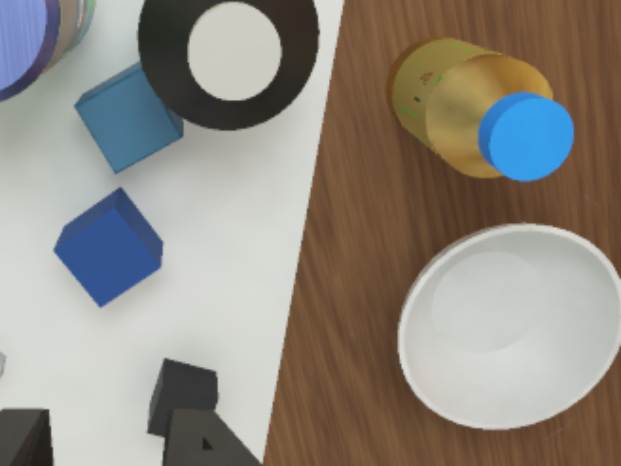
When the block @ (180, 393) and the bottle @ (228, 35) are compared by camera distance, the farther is the block.
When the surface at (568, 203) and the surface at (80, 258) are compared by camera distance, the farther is the surface at (568, 203).
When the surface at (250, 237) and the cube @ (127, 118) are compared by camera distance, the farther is the surface at (250, 237).
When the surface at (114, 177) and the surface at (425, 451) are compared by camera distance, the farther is the surface at (425, 451).
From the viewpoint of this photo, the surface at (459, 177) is 442 millimetres away.
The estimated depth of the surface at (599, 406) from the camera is 501 millimetres.
